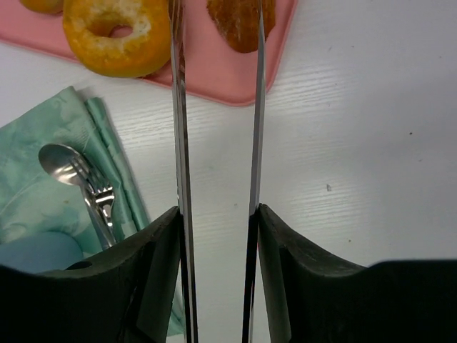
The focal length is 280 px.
| tool tip to the pink plastic tray at (219, 73) | 15.7 centimeters |
